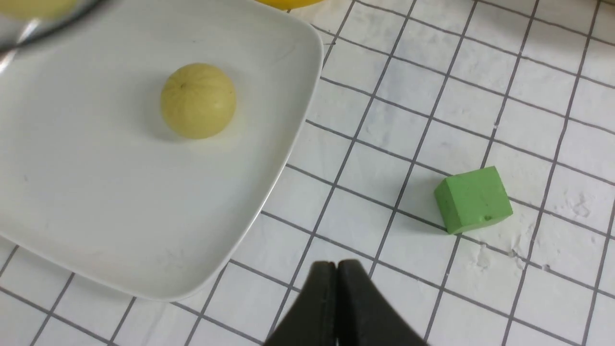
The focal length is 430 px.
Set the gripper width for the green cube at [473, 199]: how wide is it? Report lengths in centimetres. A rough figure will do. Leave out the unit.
5
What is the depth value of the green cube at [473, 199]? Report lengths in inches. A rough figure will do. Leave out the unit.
11
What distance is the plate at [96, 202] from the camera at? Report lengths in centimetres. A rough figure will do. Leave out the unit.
32
